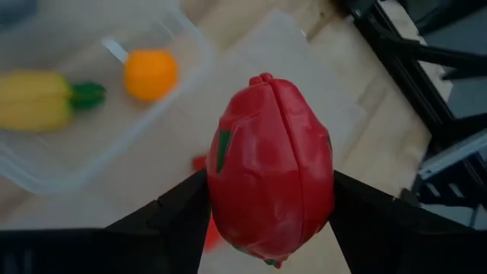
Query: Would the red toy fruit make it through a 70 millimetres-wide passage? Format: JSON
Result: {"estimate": true}
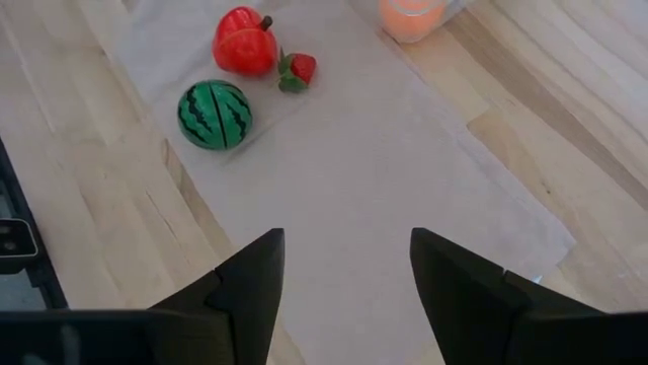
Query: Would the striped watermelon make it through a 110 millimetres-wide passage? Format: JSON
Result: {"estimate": true}
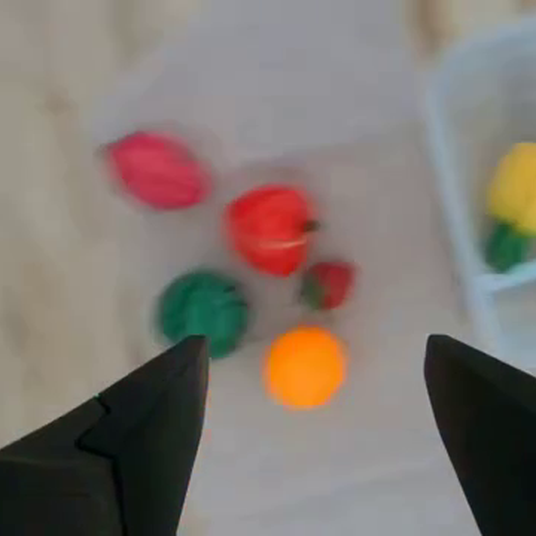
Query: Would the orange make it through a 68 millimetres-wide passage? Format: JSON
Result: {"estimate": true}
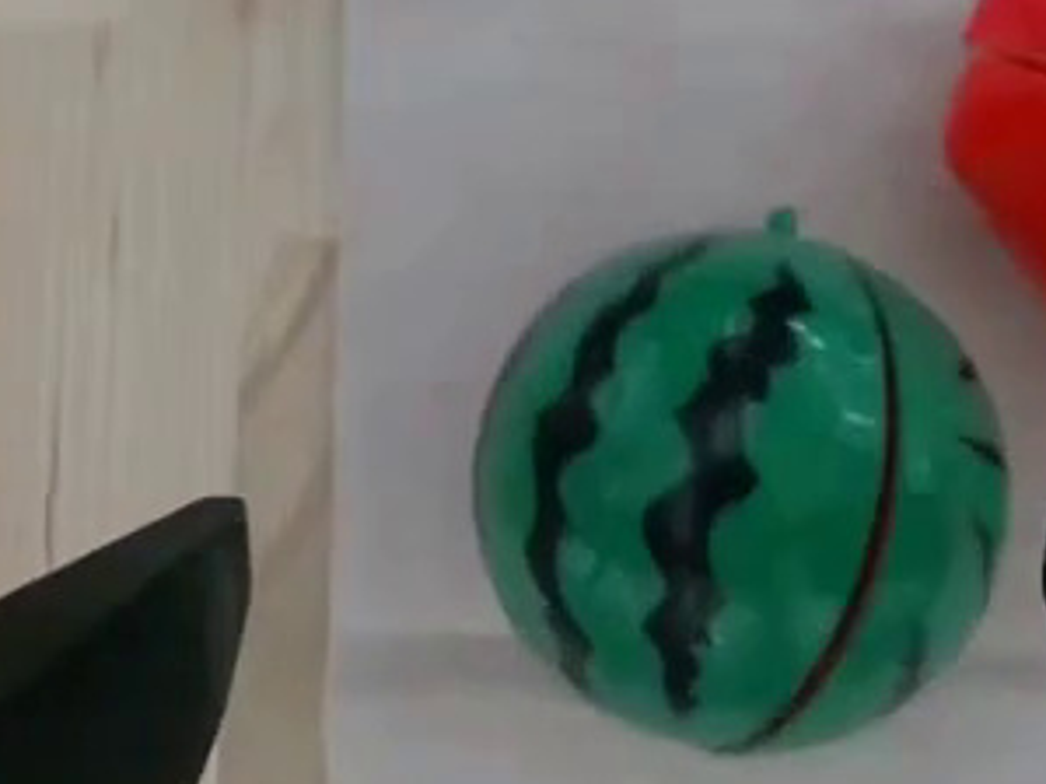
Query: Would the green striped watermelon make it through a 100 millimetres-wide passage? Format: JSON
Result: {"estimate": true}
